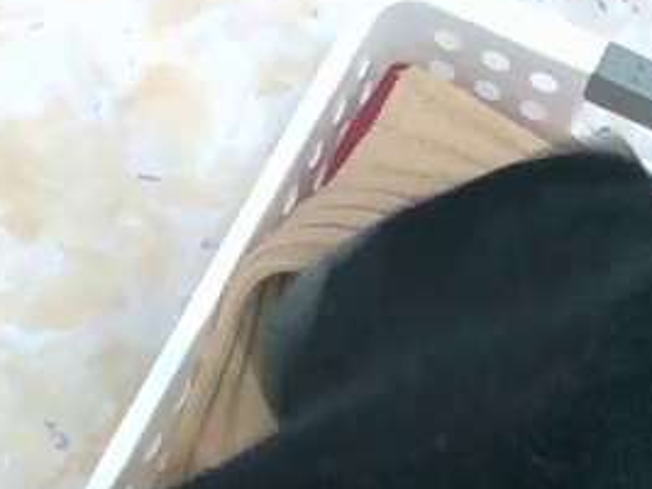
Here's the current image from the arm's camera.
Okay, how far behind the spot at (x=272, y=304) does the spot at (x=560, y=147) sit, in centimetres? Just the number. Answer: 4.7
Range to the spot at (x=150, y=255), in centimetres? Just the number. Answer: 35.8
depth from camera for the spot at (x=196, y=438)
Report lengths in centimetres. Just the number. Answer: 27.6
